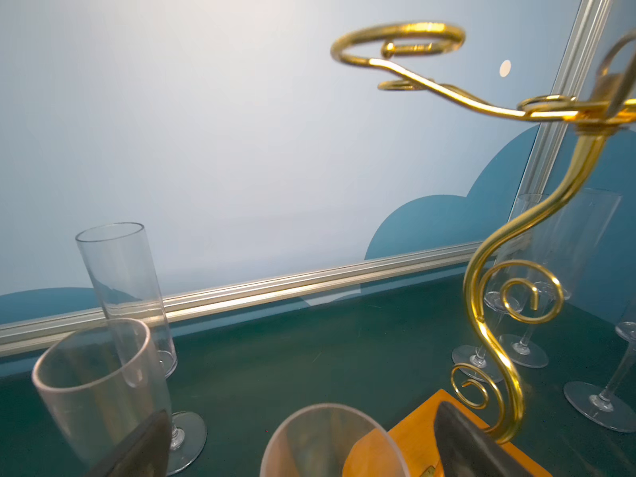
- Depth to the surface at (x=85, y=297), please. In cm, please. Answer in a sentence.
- The camera is 36.9 cm from the surface at (x=85, y=297).
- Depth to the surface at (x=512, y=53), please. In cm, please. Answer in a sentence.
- The camera is 51.2 cm from the surface at (x=512, y=53).
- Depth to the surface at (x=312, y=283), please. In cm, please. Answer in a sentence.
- The camera is 47.9 cm from the surface at (x=312, y=283).
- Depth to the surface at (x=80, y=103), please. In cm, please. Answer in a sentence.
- The camera is 30.0 cm from the surface at (x=80, y=103).
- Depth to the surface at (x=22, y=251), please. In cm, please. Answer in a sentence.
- The camera is 31.9 cm from the surface at (x=22, y=251).
